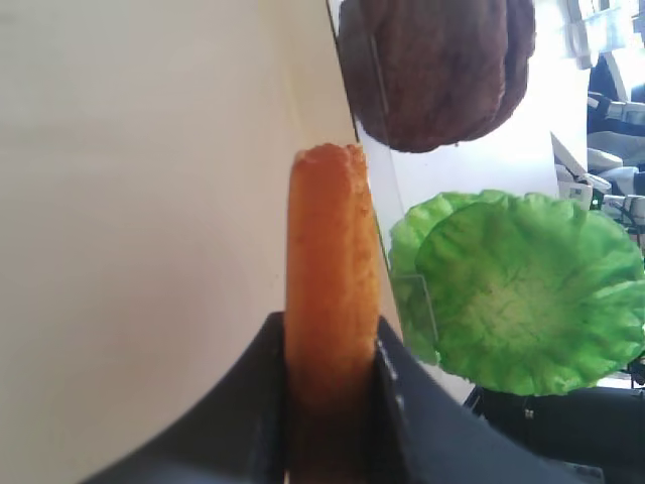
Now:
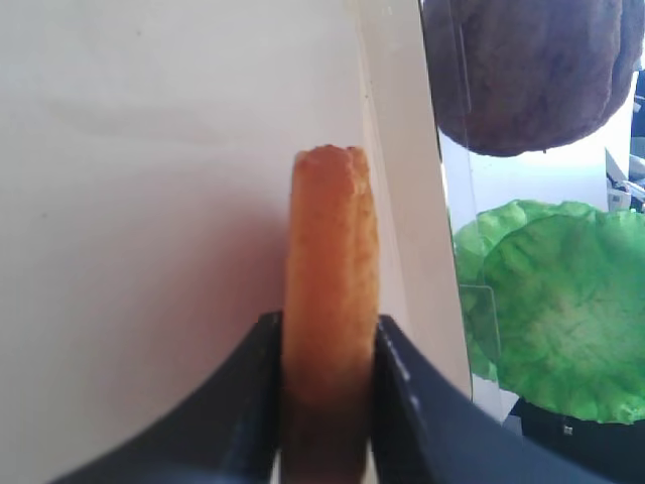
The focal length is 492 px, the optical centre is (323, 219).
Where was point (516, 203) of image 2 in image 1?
[442, 195]
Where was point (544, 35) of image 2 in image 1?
[442, 38]
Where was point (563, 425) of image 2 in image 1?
[525, 409]
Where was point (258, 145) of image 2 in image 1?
[176, 152]
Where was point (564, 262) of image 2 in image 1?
[488, 247]
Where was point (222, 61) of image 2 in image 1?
[134, 75]
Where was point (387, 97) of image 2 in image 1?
[308, 102]
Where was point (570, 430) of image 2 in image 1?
[531, 413]
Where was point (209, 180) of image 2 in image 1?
[126, 186]
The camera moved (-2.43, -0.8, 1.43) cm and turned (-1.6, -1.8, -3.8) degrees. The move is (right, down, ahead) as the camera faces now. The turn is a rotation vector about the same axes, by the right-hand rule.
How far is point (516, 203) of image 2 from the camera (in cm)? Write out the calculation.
Match in image 1: (442, 195)
Lens distortion: small
Corrected for the turn = (442, 195) rotated by (1.6, 1.8, 3.8) degrees = (460, 190)
Shift in x = 460 - 516 = -56 px
Pixels from centre = 460 - 323 = 137 px
Depth = (focal length * move right - pixels from centre * move ahead) / shift = (492 * (-2.43) - 137 * 1.43) / (-56) = (-1195.56 - 195.91) / (-56) = -1391.47 / (-56) = 24.8 cm
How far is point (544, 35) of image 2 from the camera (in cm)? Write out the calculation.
Match in image 1: (442, 38)
Lens distortion: small
Corrected for the turn = (442, 38) rotated by (1.6, 1.8, 3.8) degrees = (472, 30)
Shift in x = 472 - 544 = -72 px
Pixels from centre = 472 - 323 = 149 px
Depth = (focal length * move right - pixels from centre * move ahead) / shift = (492 * (-2.43) - 149 * 1.43) / (-72) = (-1195.56 - 213.07) / (-72) = -1408.63 / (-72) = 19.6 cm
